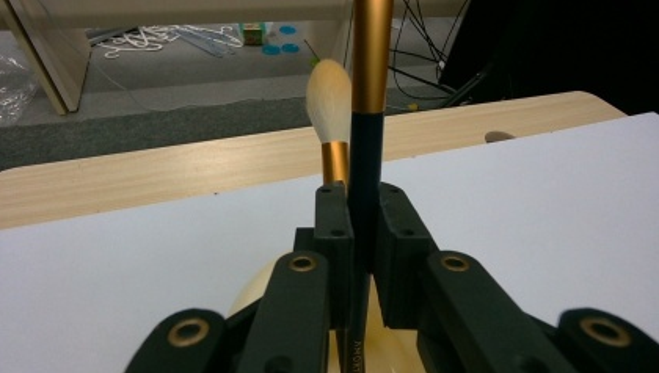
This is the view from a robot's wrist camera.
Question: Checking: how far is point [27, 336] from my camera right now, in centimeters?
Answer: 20.7

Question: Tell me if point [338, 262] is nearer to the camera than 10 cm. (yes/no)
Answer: yes

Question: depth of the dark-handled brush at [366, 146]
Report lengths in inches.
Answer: 3.5

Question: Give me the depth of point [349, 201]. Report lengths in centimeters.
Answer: 9.5

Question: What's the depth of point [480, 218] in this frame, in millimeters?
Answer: 312

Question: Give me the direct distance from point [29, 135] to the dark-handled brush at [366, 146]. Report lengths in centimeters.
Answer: 169.8

